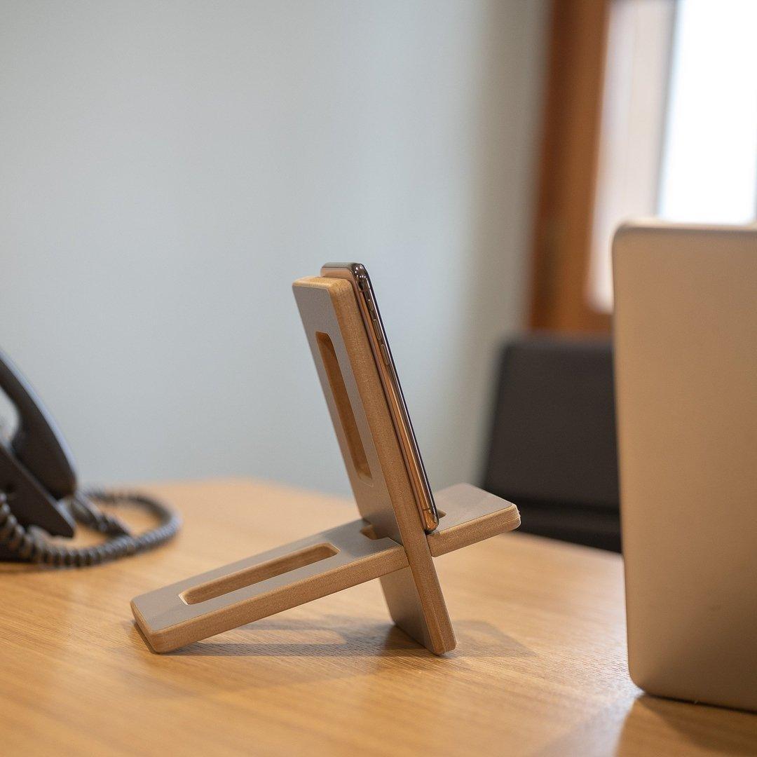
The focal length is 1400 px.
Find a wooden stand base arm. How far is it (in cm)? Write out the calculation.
Position in the image: (308, 571)
Edges: (141, 626), (513, 505)
Size in the image = sqrt((513 - 141)^2 + (626 - 505)^2) = 391 px
Real size ≈ 20.7 cm
Distance from the camera = focal length * real size / size in the image = 1400 * 20.7 / 391 = 74.1 cm
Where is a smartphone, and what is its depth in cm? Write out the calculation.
Position in the image: (389, 385)
Edges: (348, 263), (434, 526)
Size in the image = sqrt((434 - 348)^2 + (526 - 263)^2) = 277 px
Real size ≈ 14.2 cm
Distance from the camera = focal length * real size / size in the image = 1400 * 14.2 / 277 = 71.8 cm
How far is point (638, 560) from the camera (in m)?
0.675
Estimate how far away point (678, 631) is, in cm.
67.9
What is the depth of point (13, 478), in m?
0.926
